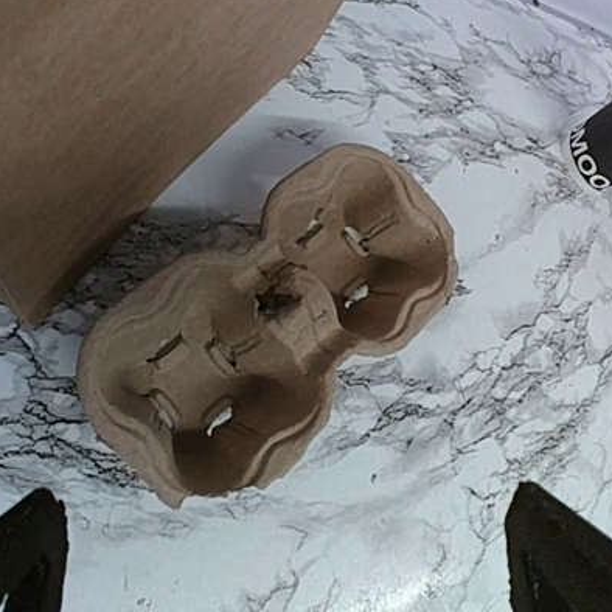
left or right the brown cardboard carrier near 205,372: left
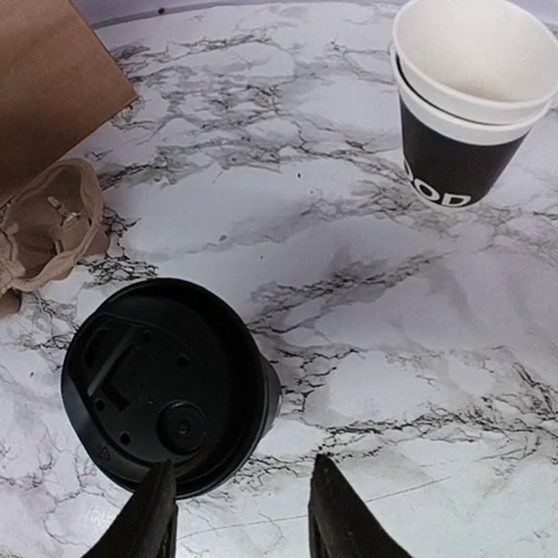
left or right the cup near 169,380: left
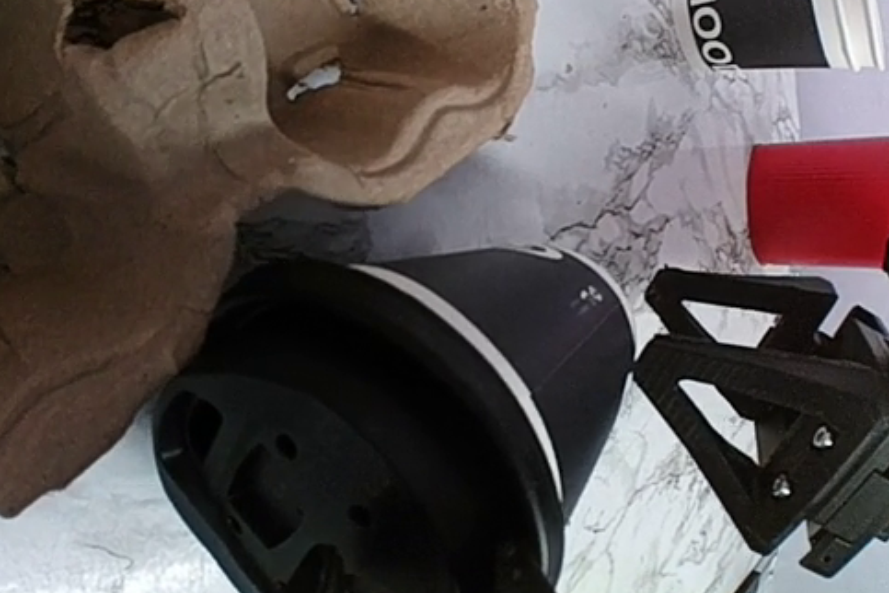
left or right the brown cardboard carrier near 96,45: left
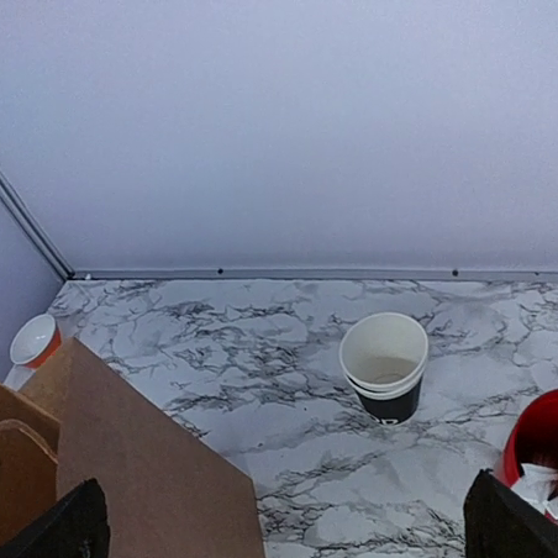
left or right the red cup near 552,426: right
